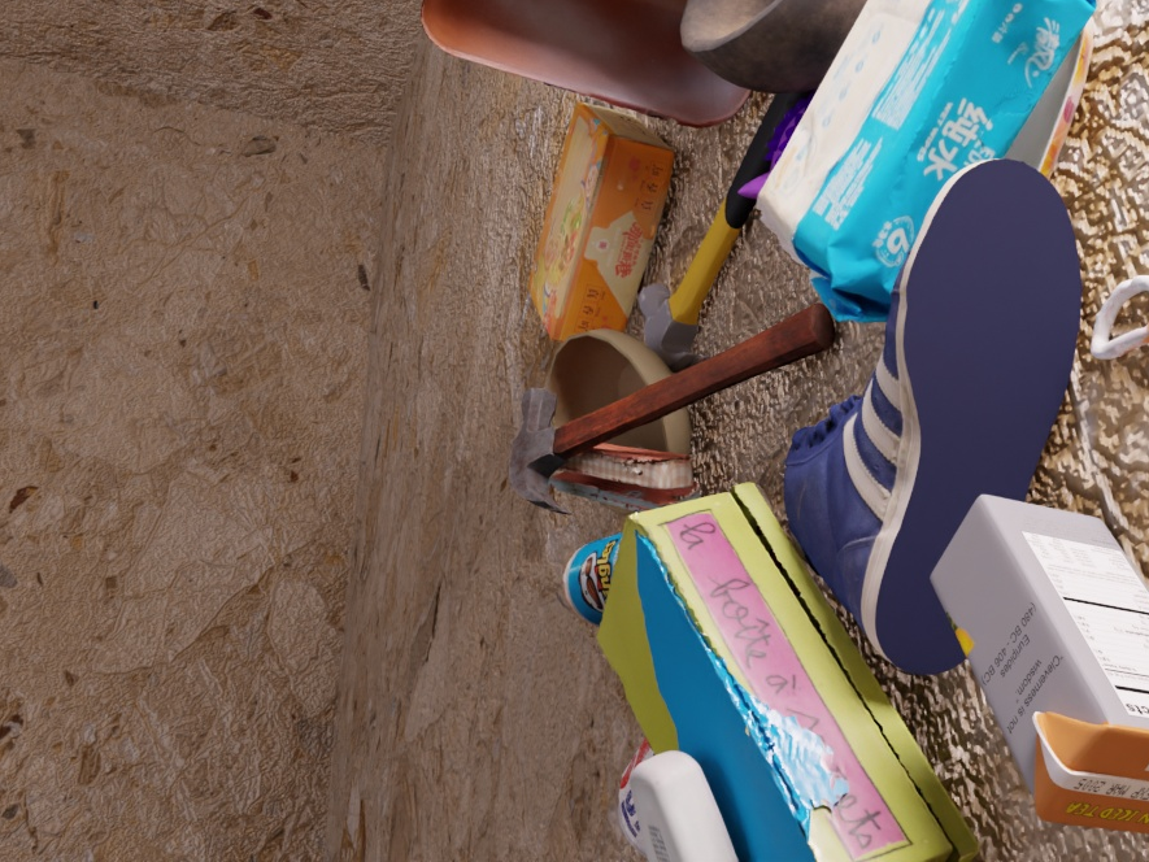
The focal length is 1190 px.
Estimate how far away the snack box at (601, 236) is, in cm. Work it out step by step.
Edge pixels: (619, 112), (563, 341)
Real size across the view ≈ 21.9 cm
Apparent size = √((619 - 563)² + (341 - 112)²) = 236 px
Depth = focal length · real size / apparent size = 1190 · 21.9 / 236 = 110.4 cm
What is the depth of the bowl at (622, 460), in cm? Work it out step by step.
Edge pixels: (621, 331), (622, 509)
Real size across the view ≈ 14.2 cm
Apparent size = √((622 - 621)² + (509 - 331)²) = 178 px
Depth = focal length · real size / apparent size = 1190 · 14.2 / 178 = 94.9 cm
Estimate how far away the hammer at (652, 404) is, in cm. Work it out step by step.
Edge pixels: (516, 493), (817, 304)
Real size across the view ≈ 24.8 cm
Apparent size = √((817 - 516)² + (493 - 304)²) = 355 px
Depth = focal length · real size / apparent size = 1190 · 24.8 / 355 = 83.1 cm
